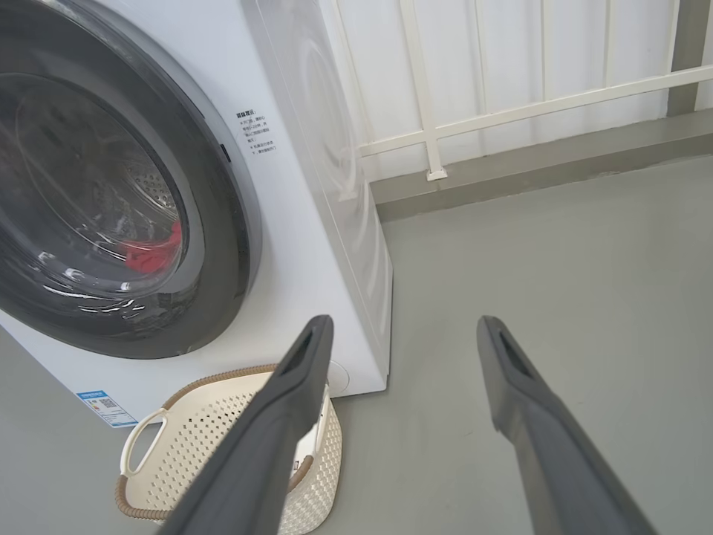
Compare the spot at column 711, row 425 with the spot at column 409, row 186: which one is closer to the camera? spot at column 711, row 425
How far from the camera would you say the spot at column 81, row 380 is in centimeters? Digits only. 71.1
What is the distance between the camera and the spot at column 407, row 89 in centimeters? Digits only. 131.0
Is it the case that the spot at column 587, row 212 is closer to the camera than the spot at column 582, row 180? Yes
